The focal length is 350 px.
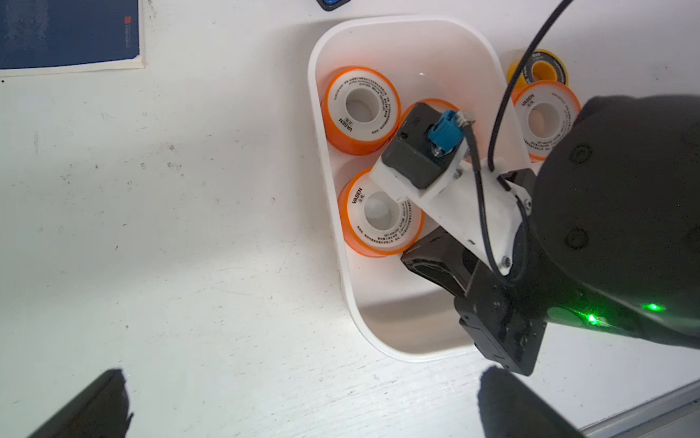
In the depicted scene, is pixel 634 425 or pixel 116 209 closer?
pixel 116 209

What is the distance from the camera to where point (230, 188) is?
0.29 m

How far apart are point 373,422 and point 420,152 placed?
214 mm

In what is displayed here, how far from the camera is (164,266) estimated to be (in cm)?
27.5

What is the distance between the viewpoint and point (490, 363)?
32.8cm

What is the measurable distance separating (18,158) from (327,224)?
26.0 cm

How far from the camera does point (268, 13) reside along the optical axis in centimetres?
32.7

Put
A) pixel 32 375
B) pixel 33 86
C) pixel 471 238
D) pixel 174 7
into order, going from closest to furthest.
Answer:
pixel 471 238, pixel 32 375, pixel 33 86, pixel 174 7

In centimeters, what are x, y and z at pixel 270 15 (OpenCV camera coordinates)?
(-7.9, -18.8, 32.7)

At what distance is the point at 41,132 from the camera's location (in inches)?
10.42

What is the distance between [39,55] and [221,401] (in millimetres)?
310

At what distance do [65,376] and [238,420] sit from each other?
130mm

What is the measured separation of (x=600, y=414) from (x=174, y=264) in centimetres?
38.5

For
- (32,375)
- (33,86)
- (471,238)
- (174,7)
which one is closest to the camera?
(471,238)

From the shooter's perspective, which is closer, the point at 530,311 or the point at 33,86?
the point at 530,311

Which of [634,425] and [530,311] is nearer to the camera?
[530,311]

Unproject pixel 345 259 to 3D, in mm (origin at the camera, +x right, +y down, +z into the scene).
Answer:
(-5, 25, 252)

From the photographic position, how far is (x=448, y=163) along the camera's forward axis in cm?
18.7

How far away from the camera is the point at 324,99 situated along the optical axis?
29.8 centimetres

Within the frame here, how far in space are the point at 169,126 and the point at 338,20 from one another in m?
0.19

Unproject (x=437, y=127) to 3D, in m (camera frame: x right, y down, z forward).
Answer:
(0.045, -0.045, 0.186)

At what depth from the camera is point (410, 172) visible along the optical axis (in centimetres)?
19.2

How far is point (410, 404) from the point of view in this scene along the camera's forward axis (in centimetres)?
30.6
